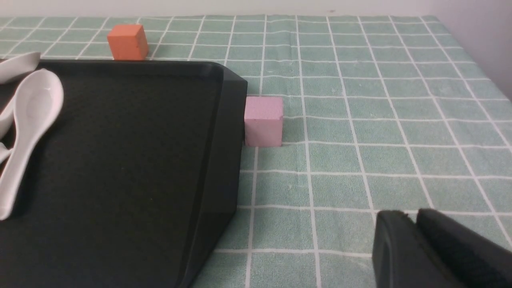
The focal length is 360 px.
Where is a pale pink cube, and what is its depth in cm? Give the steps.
Location: (264, 107)
Opposite edges: (263, 96), (263, 146)
Span in the image = 146 - 96 = 50 px
Physical span: about 4.5 cm
Distance = focal length * physical span / span in the image = 360 * 4.5 / 50 = 32.4 cm
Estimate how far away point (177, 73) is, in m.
0.417
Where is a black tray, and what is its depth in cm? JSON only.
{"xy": [125, 208], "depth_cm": 27.7}
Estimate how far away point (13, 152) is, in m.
0.297
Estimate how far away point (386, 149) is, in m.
0.330
